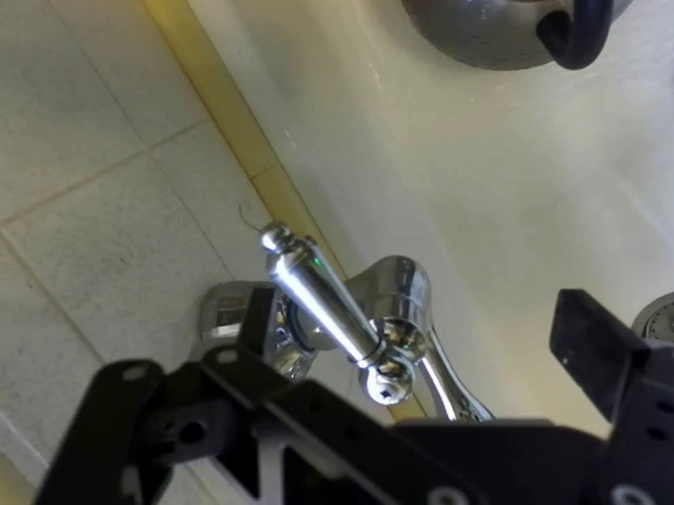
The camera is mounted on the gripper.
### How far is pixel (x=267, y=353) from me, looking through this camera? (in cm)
13.4

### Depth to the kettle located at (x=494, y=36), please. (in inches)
14.5

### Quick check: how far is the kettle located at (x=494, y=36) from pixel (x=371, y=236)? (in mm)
227

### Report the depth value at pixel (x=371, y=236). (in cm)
53.3

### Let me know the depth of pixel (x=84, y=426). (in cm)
9.0

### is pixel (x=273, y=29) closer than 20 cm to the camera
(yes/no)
no

